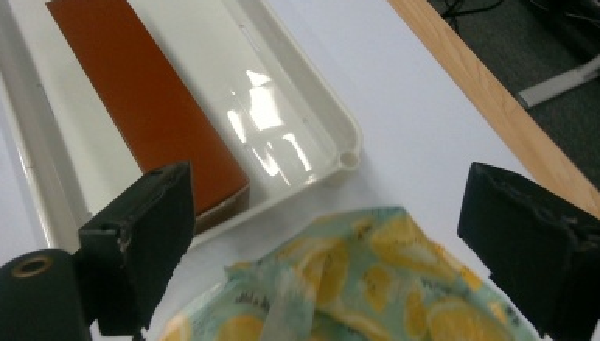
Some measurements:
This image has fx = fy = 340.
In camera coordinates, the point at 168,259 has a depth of 7.9 cm.
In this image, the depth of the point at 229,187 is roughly 18.9 cm.
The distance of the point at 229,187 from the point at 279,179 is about 7.3 cm.
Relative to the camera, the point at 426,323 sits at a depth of 20.2 cm.
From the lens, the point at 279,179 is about 25.8 cm away.
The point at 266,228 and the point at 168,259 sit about 16.6 cm from each other.
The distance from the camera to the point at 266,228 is 24.4 cm.
